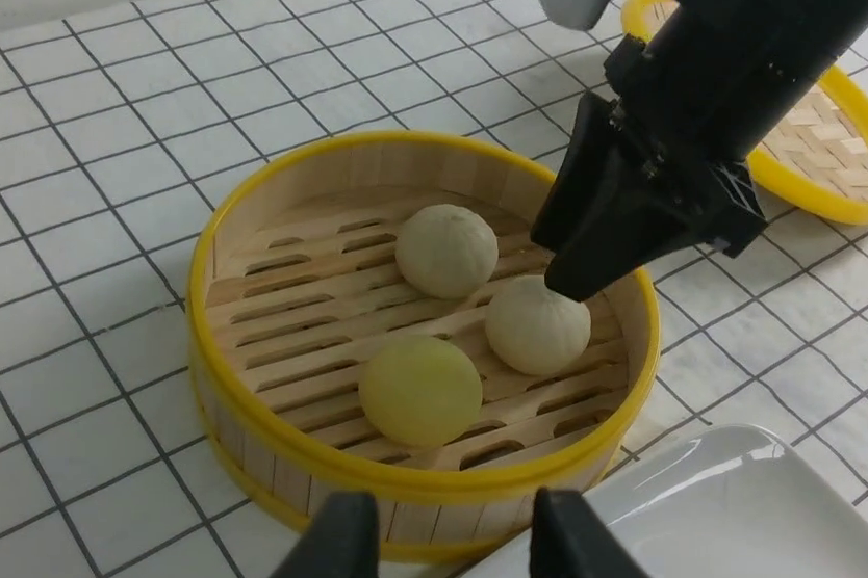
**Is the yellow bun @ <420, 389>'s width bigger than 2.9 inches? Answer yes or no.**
no

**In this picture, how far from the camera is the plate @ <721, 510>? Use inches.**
Roughly 17.9 inches from the viewpoint.

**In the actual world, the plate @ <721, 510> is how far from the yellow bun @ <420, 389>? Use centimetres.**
approx 16.3 centimetres

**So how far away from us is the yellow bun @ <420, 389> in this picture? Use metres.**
Maybe 0.413 metres.

